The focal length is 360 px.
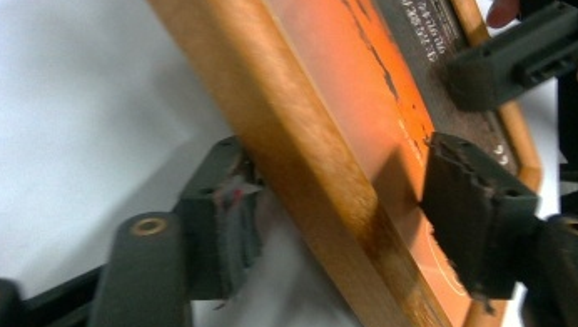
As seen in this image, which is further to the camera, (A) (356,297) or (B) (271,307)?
(B) (271,307)

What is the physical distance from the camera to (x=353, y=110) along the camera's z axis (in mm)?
97

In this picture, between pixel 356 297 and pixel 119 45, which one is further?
pixel 119 45

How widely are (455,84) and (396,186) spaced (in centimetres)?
6.6

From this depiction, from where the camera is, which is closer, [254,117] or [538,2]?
[254,117]

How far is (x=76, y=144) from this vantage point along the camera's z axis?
10.5 centimetres

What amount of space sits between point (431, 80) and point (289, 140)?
92 mm

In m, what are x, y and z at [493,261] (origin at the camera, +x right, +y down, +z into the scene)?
(0.041, 0.020, 0.071)

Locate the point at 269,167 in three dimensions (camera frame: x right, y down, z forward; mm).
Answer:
(-4, 1, 81)

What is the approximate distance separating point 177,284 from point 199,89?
89 mm

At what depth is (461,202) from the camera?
0.259 ft

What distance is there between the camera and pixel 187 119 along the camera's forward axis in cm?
12.3

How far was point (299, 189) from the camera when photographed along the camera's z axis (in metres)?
0.079

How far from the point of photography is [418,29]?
5.44 inches

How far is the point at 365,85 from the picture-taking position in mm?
101

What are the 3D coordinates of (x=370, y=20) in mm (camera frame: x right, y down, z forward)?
(28, -49, 121)

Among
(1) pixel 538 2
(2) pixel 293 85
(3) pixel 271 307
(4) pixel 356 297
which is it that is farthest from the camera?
(1) pixel 538 2

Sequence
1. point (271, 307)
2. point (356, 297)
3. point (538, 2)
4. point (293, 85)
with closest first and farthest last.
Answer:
1. point (293, 85)
2. point (356, 297)
3. point (271, 307)
4. point (538, 2)

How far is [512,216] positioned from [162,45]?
4.71 inches

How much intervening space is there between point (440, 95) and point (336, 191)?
0.091 m

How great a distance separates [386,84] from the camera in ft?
0.365

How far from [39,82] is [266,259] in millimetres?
85

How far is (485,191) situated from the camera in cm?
6.9
